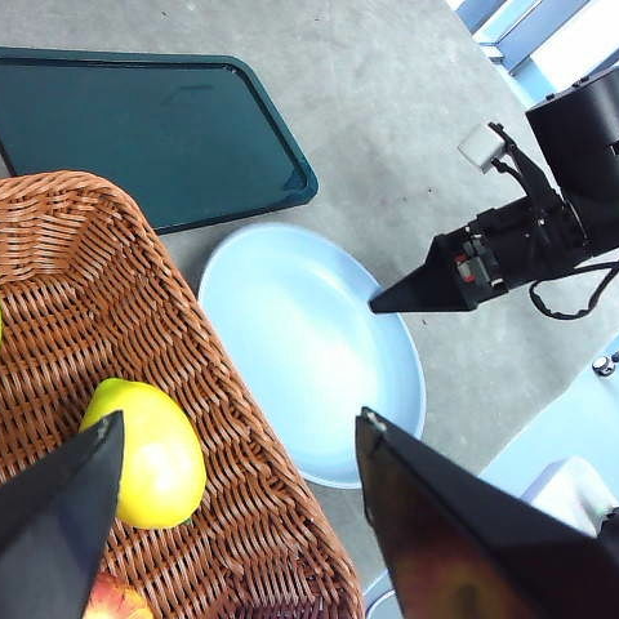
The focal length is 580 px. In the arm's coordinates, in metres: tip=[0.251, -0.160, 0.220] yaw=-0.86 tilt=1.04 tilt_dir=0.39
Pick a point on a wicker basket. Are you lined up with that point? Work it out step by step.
Wicker basket: pixel (13, 387)
Going straight down, the gripper lands at: (39, 582)
Offset right in the picture ≈ -0.035 m
Offset up in the picture ≈ 0.092 m
Picture right, in the arm's axes = (cos(yaw), sin(yaw)) = (cos(-0.86), sin(-0.86)) = (0.652, -0.758)
Picture up, in the arm's axes = (-sin(yaw), cos(yaw)) = (0.758, 0.652)
Move = offset right × picture right + offset up × picture up = -0.035 × (0.652, -0.758) + 0.092 × (0.758, 0.652) = (0.047, 0.087) m
New position = tip + move = (0.251, -0.160) + (0.047, 0.087) = (0.298, -0.073) m
Length of the move = √(0.047² + 0.087²) = 0.099 m
Lined up (within 0.02 m)? 0.099 ≥ 0.02, so no
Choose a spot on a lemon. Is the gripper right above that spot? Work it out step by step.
Lemon: pixel (148, 451)
Going straight down, the gripper lands at: (39, 582)
Offset right in the picture ≈ 0.028 m
Offset up in the picture ≈ 0.049 m
Picture right, in the arm's axes = (cos(yaw), sin(yaw)) = (cos(-0.86), sin(-0.86)) = (0.652, -0.758)
Picture up, in the arm's axes = (-sin(yaw), cos(yaw)) = (0.758, 0.652)
Move = offset right × picture right + offset up × picture up = 0.028 × (0.652, -0.758) + 0.049 × (0.758, 0.652) = (0.055, 0.011) m
New position = tip + move = (0.251, -0.160) + (0.055, 0.011) = (0.306, -0.149) m
Length of the move = √(0.055² + 0.011²) = 0.056 m
Lined up (within 0.02 m)? 0.056 ≥ 0.02, so no
